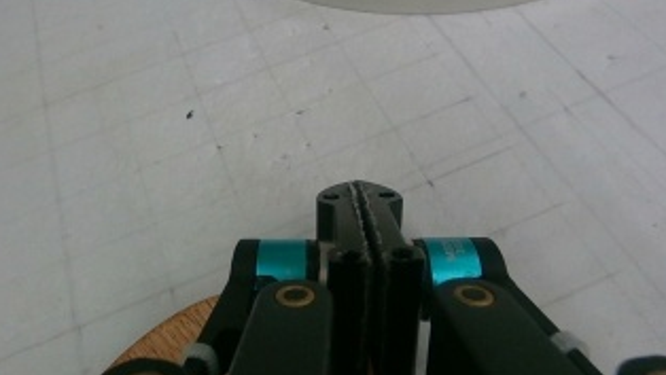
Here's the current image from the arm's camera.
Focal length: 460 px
3D distance between the spot at pixel column 444, row 172 and the spot at pixel column 584, row 41 (metres):
0.064
depth of the spot at pixel column 431, row 229 (metres):
0.114
greater camera distance (the spot at pixel column 584, row 41, the spot at pixel column 548, row 248):
spot at pixel column 584, row 41
the spot at pixel column 100, row 234 camera distance (metres):
0.119
the spot at pixel column 444, row 172 distance to camera (metres):
0.122
the spot at pixel column 18, row 115 range from camera (metres):
0.144
